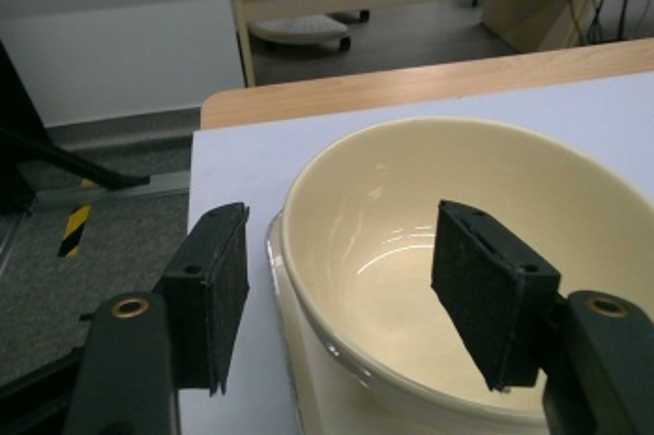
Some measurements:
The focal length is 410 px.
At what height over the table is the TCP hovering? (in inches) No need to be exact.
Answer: 3
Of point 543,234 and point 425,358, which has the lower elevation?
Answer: point 425,358
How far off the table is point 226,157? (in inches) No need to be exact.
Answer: 0
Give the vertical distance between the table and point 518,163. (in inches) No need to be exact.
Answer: 2
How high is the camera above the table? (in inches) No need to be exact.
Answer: 6
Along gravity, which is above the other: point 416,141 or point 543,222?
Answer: point 416,141
